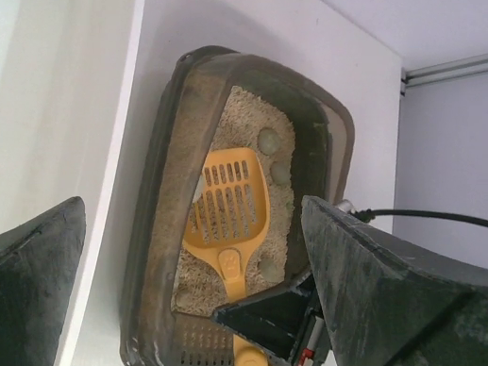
<question>Measure how far the scoop near column 228, row 204 is from the gripper's fingertips. Give it in inches. Tell me briefly.</question>
<answer>The fingertips are 9.7 inches from the scoop near column 228, row 204.</answer>
